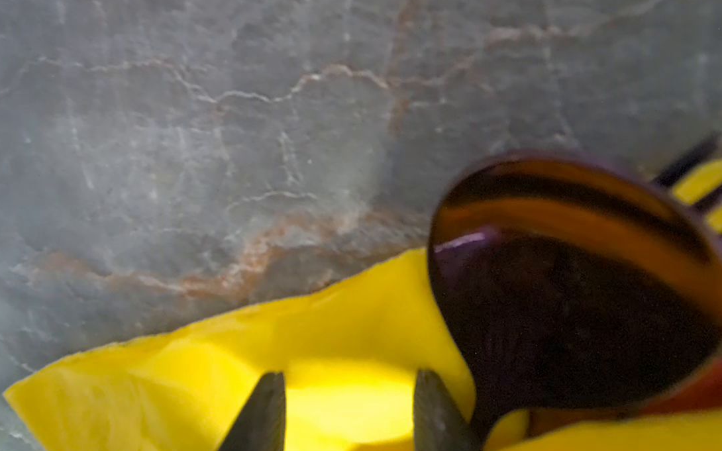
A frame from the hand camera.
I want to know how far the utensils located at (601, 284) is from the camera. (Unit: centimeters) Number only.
7.9

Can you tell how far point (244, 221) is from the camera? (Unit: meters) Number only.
0.101

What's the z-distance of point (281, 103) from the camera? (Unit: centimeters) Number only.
8.5

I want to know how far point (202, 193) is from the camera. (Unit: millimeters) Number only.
101

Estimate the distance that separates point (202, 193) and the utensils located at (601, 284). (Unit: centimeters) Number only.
8.1

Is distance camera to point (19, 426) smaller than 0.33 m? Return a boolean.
true

